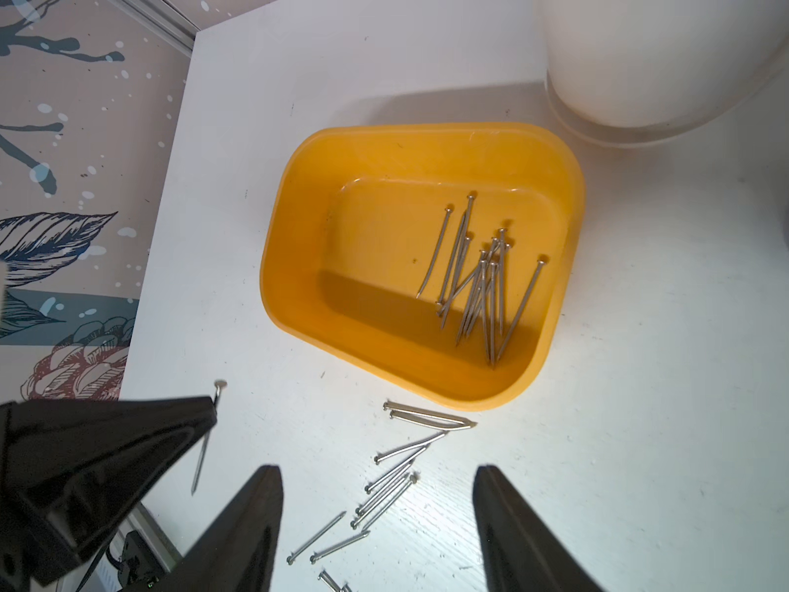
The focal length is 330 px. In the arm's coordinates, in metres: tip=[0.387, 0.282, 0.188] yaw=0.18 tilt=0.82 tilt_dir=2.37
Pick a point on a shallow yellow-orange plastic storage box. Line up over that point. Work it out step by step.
Shallow yellow-orange plastic storage box: pixel (370, 183)
Going straight down, the gripper lands at: (504, 406)
Error right in the picture ≈ -0.111 m
Error up in the picture ≈ 0.187 m
Picture right, in the arm's axes = (cos(yaw), sin(yaw)) = (cos(0.18), sin(0.18)) = (0.984, 0.179)
Picture up, in the arm's axes = (-sin(yaw), cos(yaw)) = (-0.179, 0.984)
Move = error right × picture right + error up × picture up = -0.111 × (0.984, 0.179) + 0.187 × (-0.179, 0.984) = (-0.143, 0.164) m
New position = tip + move = (0.387, 0.282) + (-0.143, 0.164) = (0.244, 0.446) m
Length of the move = √((-0.143)² + 0.164²) = 0.218 m
Already lined up (within 0.02 m)? 0.218 ≥ 0.02, so no
